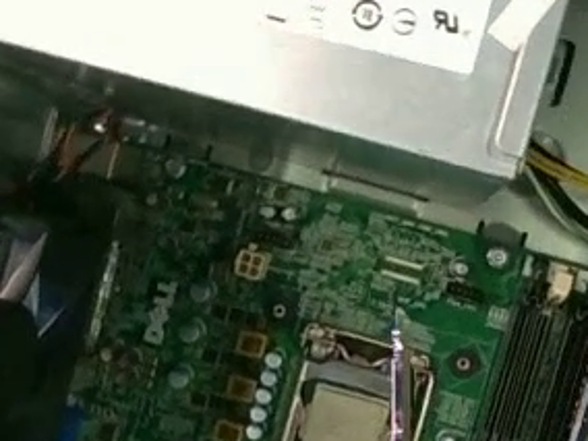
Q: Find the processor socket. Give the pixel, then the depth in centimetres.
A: 340,435, 31.4 cm
